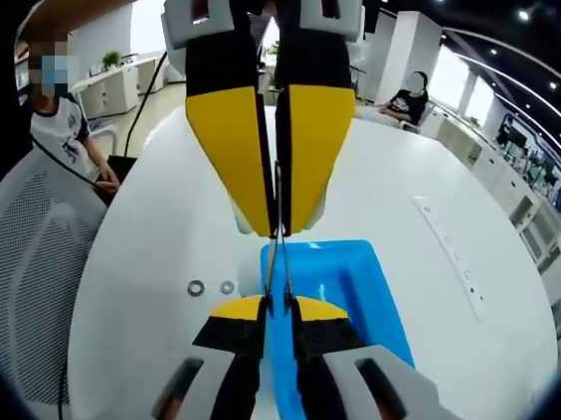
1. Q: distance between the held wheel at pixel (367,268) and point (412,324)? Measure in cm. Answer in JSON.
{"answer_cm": null}
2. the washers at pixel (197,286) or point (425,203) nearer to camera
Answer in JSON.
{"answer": "washers at pixel (197,286)"}
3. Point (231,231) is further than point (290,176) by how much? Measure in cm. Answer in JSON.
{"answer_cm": 20.7}
